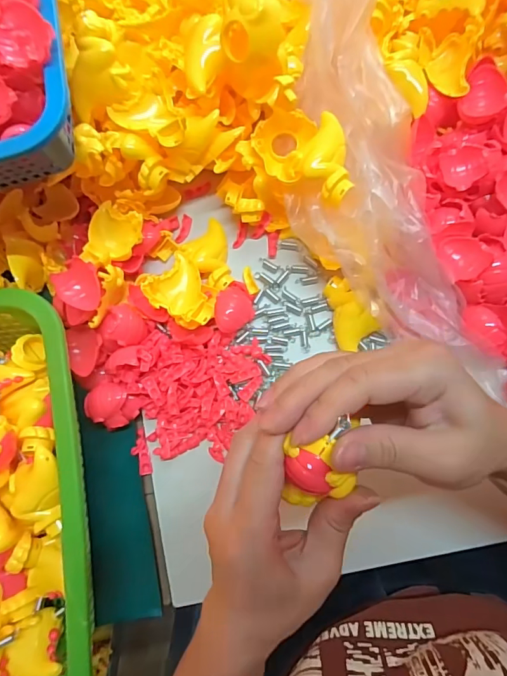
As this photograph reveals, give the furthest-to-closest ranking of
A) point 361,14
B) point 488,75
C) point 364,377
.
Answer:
point 488,75 → point 361,14 → point 364,377

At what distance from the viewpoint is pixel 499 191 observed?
35.6 cm

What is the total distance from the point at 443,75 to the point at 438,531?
424 millimetres

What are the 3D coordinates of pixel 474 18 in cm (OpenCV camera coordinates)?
(18.4, -26.4, 35.0)

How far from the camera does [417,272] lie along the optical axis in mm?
366

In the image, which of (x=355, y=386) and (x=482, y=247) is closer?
(x=355, y=386)

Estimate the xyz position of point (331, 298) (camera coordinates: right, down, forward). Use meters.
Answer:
(0.076, -0.037, 0.397)

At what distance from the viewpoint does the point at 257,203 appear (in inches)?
15.41

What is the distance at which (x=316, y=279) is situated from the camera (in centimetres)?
41.6

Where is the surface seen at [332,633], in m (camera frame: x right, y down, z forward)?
(0.060, 0.224, 0.301)

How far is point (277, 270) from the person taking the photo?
16.54 inches

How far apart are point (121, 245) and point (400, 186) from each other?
0.834 ft

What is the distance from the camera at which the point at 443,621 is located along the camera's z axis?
0.305 meters

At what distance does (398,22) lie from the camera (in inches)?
14.87

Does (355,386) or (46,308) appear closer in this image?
(355,386)

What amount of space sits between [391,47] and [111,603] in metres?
0.569

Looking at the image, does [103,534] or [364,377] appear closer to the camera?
[364,377]

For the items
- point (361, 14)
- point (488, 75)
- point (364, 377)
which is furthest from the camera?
point (488, 75)

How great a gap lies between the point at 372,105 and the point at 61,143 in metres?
0.247

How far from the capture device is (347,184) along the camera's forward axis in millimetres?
343

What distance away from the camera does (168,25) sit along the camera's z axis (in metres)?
0.373

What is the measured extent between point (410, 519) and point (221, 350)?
24.6 cm

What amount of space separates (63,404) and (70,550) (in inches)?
4.27
